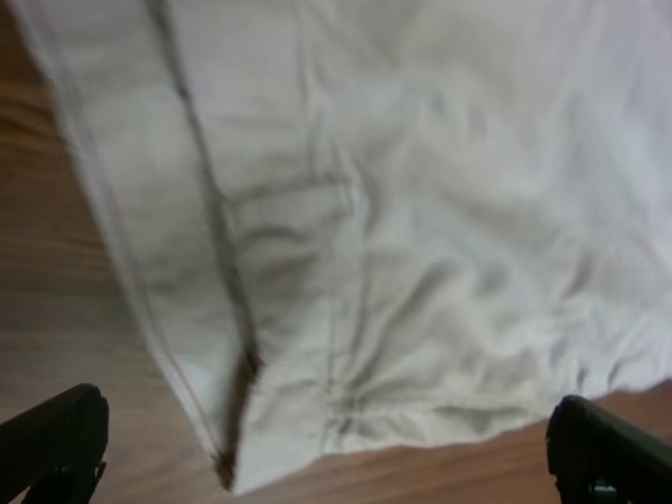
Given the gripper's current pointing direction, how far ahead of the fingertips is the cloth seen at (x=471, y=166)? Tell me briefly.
14.5 cm in the pointing direction.

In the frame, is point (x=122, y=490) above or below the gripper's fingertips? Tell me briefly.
In the frame, point (x=122, y=490) is below the gripper's fingertips.

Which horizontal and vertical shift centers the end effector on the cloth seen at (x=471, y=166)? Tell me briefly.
Just 6.7 cm to the right and 0.9 cm up.

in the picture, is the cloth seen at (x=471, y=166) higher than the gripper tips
Yes.

